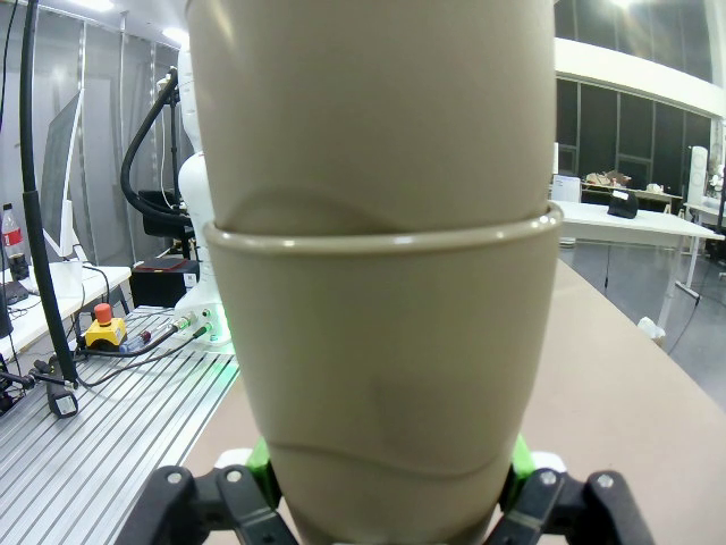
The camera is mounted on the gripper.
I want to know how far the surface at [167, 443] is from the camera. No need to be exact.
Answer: 21 inches
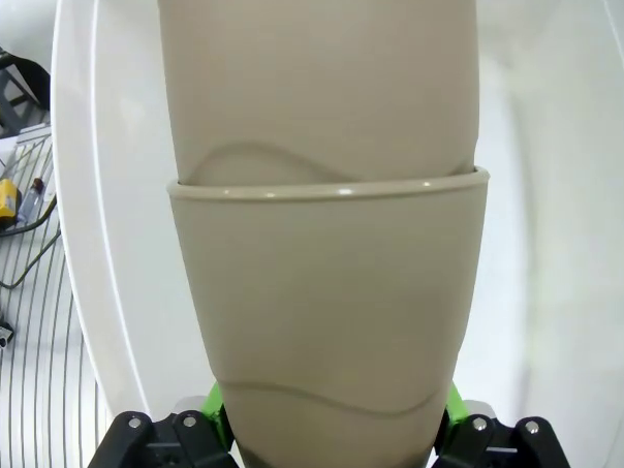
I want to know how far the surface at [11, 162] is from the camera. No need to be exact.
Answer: 24 inches
